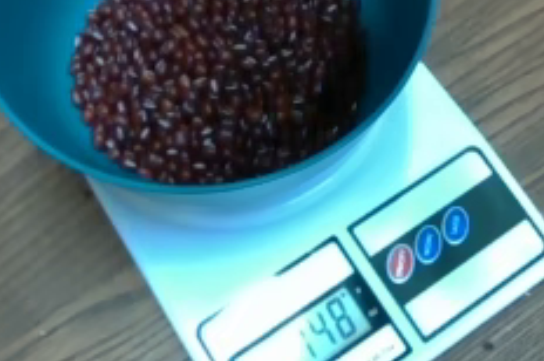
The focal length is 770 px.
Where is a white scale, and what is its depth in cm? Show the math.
Location: (324, 275)
Opposite edges: (179, 331), (486, 142)
Apparent size = sqrt((486 - 179)^2 + (331 - 142)^2) = 361 px
Physical size ≈ 15.1 cm
Depth = focal length * physical size / apparent size = 770 * 15.1 / 361 = 32.2 cm
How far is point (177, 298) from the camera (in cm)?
30.5
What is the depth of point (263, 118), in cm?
29.9
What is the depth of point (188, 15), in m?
0.312
